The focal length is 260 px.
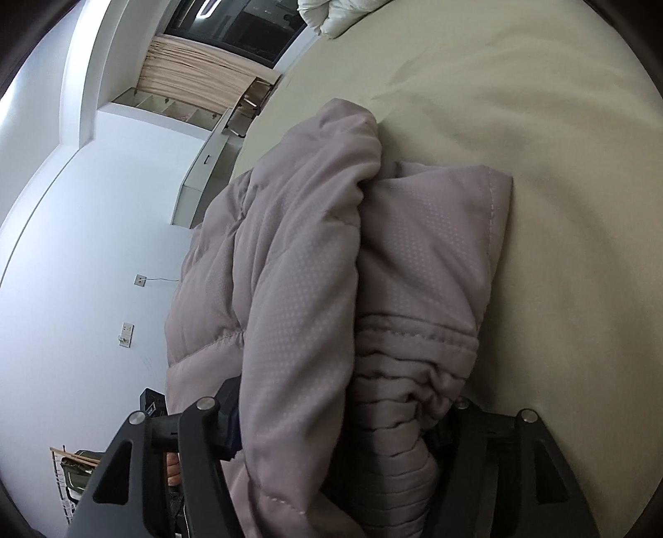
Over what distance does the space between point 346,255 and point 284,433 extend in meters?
0.057

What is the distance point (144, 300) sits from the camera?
156.3 centimetres

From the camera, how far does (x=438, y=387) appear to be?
7.5 centimetres

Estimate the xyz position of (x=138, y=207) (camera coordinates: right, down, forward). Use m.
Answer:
(-1.810, -0.700, 1.785)

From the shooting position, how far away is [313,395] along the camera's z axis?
0.222 feet

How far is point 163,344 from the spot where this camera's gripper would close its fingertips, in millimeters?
1927

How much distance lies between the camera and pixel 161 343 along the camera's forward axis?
1.535m

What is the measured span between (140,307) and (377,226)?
81.17 inches

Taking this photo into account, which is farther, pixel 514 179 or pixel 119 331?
pixel 119 331

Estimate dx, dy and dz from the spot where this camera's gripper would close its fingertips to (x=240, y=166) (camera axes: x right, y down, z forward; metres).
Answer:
(-0.413, -0.558, 0.877)

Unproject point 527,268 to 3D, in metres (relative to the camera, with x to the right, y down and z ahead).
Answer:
(0.092, -0.007, 0.094)

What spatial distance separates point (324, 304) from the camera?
7.4 cm

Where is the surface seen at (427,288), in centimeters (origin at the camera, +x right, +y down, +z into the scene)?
(3.1, 0.2, 8.0)

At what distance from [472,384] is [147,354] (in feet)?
6.478

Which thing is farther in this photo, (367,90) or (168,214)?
(168,214)

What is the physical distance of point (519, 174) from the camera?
0.329ft

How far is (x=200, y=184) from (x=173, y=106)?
171.2cm

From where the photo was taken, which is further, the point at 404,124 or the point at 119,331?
the point at 119,331

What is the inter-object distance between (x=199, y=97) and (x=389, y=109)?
3.408m

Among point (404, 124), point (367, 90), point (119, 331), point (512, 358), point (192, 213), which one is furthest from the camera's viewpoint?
point (192, 213)

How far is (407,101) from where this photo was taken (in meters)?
0.193

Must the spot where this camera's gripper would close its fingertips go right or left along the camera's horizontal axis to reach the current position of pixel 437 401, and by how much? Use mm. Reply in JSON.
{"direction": "right", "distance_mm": 35}

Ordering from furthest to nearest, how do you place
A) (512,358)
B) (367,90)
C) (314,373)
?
(367,90), (512,358), (314,373)

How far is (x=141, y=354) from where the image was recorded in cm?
139.2

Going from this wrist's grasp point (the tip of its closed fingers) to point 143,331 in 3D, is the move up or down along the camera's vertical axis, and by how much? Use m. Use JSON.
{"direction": "down", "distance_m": 0.321}

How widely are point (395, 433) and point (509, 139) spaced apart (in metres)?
0.166

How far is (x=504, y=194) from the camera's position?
102 millimetres
